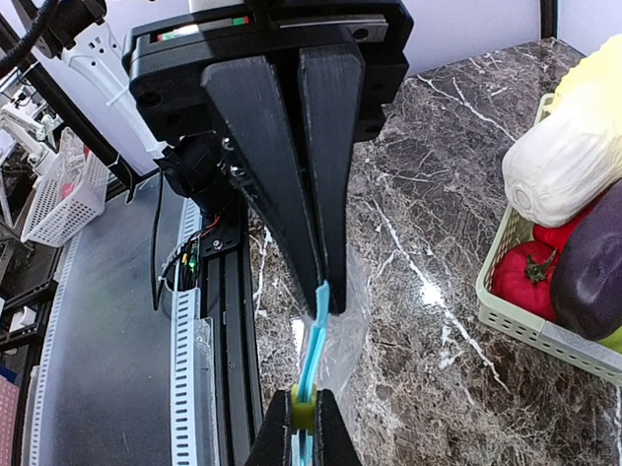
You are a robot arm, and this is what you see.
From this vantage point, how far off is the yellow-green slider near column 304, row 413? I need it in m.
0.087 m

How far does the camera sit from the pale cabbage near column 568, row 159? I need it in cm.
19.6 cm

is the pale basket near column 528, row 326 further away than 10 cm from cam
Yes

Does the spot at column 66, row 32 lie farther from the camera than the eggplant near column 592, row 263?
Yes

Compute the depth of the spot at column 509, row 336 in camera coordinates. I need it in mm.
277 mm

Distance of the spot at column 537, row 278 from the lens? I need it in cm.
23.6 cm

